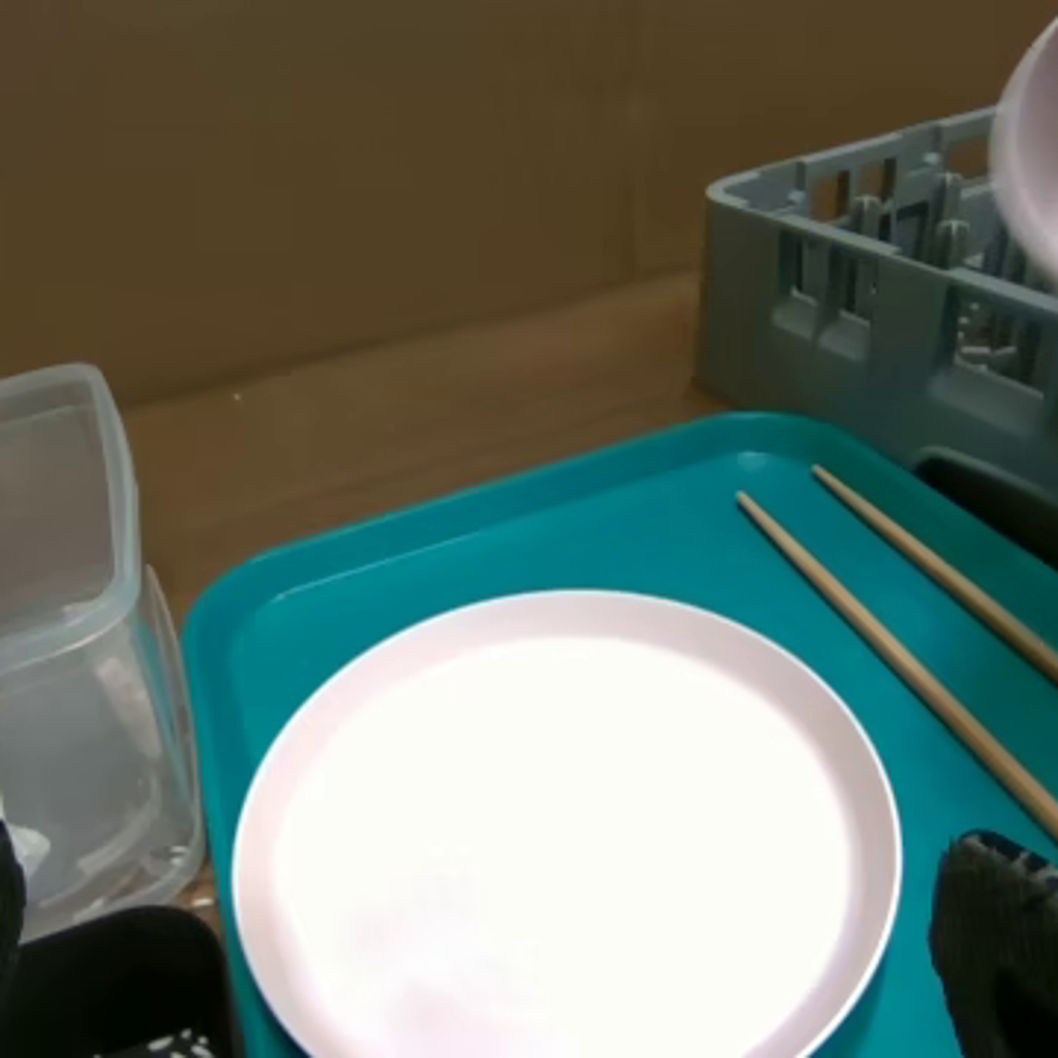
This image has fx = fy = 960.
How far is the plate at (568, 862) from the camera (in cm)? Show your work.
Physical size ≈ 18.5 cm
Edges: (239, 824), (897, 824)
Size in pixels = 897 − 239 = 658 px
Distance from the camera = focal length × physical size / size in pixels = 960 × 18.5 / 658 = 27.0 cm
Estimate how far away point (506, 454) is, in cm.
48.8
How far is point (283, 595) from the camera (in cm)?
40.2
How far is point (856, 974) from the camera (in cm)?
22.7
